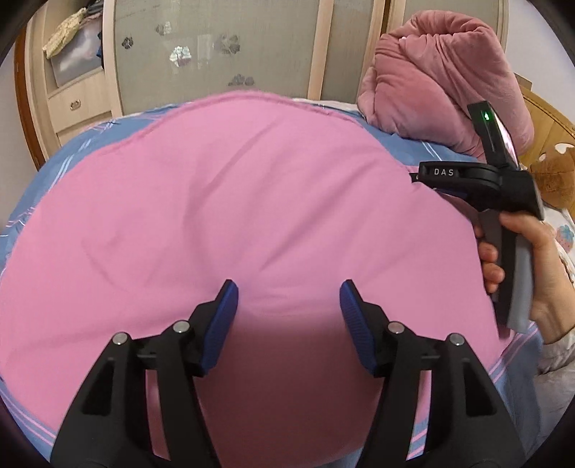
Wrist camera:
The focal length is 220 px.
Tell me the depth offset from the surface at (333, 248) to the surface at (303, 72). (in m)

0.521

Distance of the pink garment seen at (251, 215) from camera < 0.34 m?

yep

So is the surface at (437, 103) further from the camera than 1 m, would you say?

nope

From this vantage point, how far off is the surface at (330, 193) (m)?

0.154

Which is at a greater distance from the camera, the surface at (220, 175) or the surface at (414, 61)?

surface at (414, 61)

